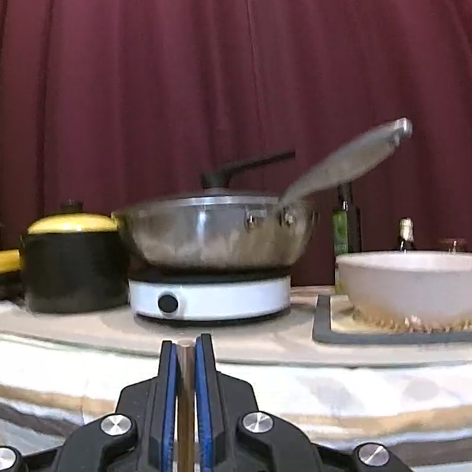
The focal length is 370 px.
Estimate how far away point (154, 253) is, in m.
0.498
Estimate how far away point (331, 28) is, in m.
0.715
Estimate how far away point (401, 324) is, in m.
0.356
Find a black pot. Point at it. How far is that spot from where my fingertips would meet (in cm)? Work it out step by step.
Where the fingertips would meet: pixel (188, 361), depth: about 12.9 cm
Black pot: pixel (76, 255), depth: about 60.8 cm
Ahead = object depth - fingertip depth = 60.8 - 12.9 = 47.9 cm
Right of the fingertips: about -18.4 cm
Down from the fingertips: about -4.2 cm
Total distance = sqrt(ahead^2 + right^2 + down^2) = sqrt(47.9^2 + (-18.4)^2 + (-4.2)^2) = 51.5 cm
